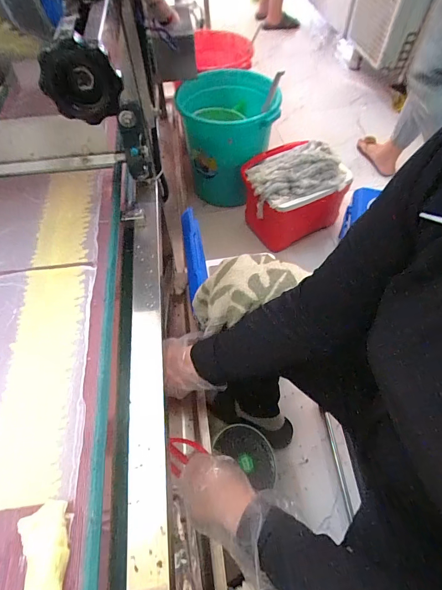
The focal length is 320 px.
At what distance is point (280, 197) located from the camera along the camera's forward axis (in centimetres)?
94.6

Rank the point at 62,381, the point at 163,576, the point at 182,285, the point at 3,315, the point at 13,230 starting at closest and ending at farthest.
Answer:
the point at 163,576
the point at 62,381
the point at 3,315
the point at 13,230
the point at 182,285

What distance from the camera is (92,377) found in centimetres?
38.2

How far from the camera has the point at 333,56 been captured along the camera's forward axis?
2077mm

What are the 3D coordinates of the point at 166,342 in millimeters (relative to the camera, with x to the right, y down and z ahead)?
(-88, 77, 525)

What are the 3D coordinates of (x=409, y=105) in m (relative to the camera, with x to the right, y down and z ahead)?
(0.616, -0.622, 1.047)

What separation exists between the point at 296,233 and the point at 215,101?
52.9 centimetres

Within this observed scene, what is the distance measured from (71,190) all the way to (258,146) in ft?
2.359

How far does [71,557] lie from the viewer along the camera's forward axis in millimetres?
292

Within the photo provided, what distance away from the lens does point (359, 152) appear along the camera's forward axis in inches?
53.94

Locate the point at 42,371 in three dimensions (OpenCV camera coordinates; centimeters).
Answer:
(-21.2, 9.0, 38.5)

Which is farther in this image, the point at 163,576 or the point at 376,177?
the point at 376,177

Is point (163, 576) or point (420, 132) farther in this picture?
point (420, 132)

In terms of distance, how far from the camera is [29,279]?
1.495 ft

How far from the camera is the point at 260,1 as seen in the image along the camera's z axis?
2.101 m

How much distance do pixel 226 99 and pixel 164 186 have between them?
2.122 ft

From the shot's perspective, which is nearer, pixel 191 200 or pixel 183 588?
pixel 183 588

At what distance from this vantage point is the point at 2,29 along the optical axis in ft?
1.059

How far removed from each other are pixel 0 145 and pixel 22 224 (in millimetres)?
124

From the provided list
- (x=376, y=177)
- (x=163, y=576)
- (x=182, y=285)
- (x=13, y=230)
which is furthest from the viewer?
(x=376, y=177)

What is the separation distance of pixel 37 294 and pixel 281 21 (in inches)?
97.91

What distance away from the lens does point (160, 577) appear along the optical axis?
0.298 m

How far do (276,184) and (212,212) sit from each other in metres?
0.346
